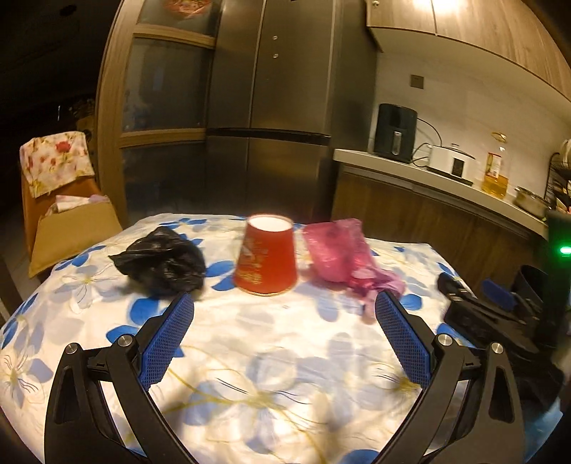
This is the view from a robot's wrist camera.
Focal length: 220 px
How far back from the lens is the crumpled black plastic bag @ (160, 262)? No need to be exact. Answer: around 20 centimeters
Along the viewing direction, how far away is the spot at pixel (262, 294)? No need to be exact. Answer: around 25 centimeters
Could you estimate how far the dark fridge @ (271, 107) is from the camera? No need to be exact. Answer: around 79 centimeters
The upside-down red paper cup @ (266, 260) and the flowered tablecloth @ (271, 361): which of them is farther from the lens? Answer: the upside-down red paper cup
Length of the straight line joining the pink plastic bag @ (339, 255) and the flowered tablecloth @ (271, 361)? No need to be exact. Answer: around 15 centimeters
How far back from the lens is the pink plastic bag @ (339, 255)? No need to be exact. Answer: around 26 centimeters
